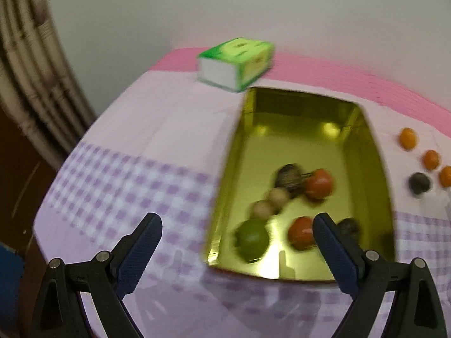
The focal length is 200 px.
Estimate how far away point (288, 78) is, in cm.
37.3
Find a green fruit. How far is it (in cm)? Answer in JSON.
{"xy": [253, 239], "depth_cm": 15.6}
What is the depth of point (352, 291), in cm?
5.6
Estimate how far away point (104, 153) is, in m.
0.263
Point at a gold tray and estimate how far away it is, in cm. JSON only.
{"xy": [380, 173], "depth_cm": 18.0}
